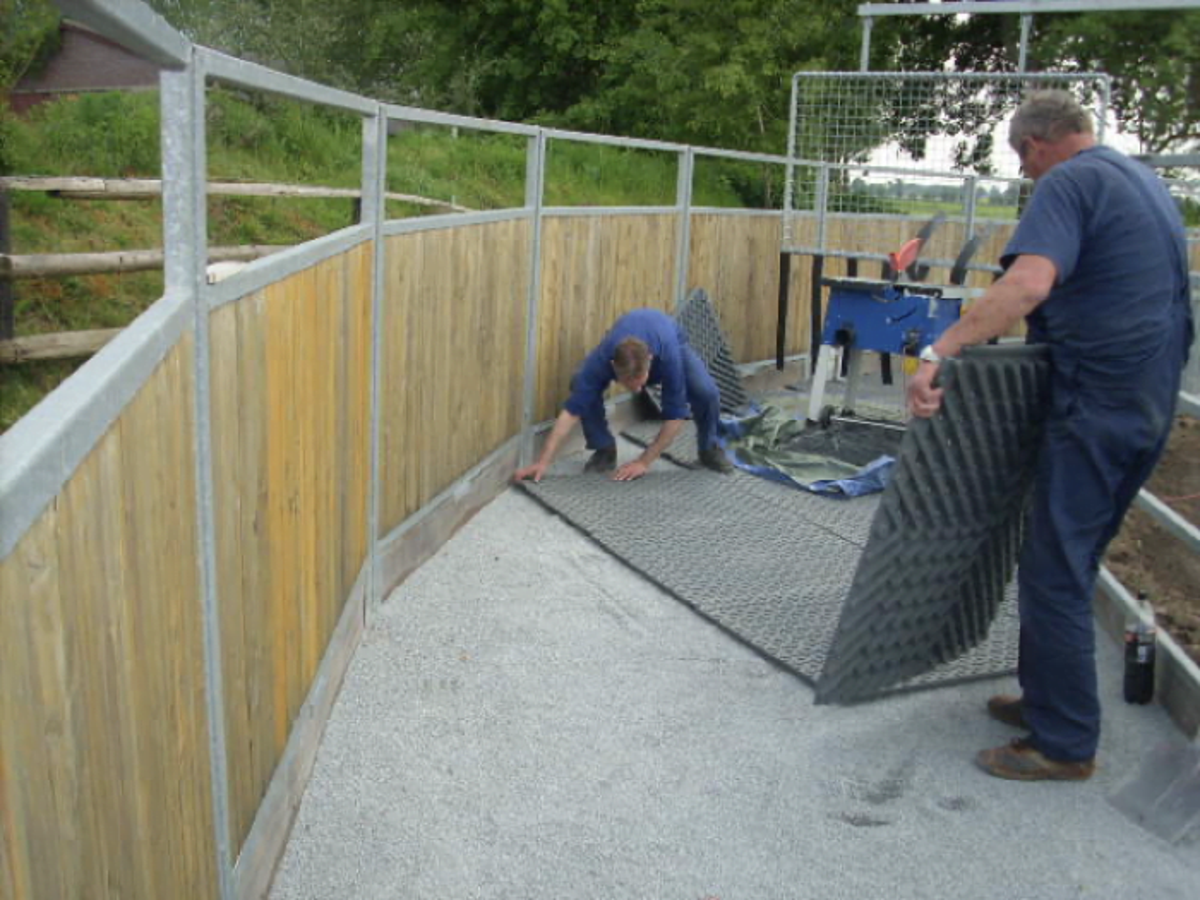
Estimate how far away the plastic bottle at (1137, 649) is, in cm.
425.0
